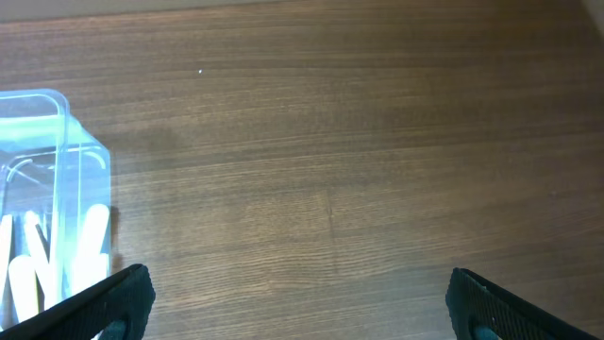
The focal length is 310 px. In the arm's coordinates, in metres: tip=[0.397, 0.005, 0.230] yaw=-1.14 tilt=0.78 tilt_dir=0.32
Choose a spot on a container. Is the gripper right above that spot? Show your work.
Container: at (66, 178)
Spot straight below the gripper: (274, 278)
Error right in the image ≈ -0.175 m
Error up in the image ≈ 0.074 m
Image right, in the arm's axes = (cos(yaw), sin(yaw)) = (cos(-1.14), sin(-1.14)) = (0.418, -0.909)
Image up, in the arm's axes = (-sin(yaw), cos(yaw)) = (0.909, 0.418)
Move = error right × image right + error up × image up = -0.175 × (0.418, -0.909) + 0.074 × (0.909, 0.418) = (-0.006, 0.190) m
Goal = tip + move = (0.397, 0.005) + (-0.006, 0.190) = (0.391, 0.195) m
Distance to move = √((-0.006)² + 0.190²) = 0.190 m
Lined up (within 0.02 m)? 0.190 ≥ 0.02, so no
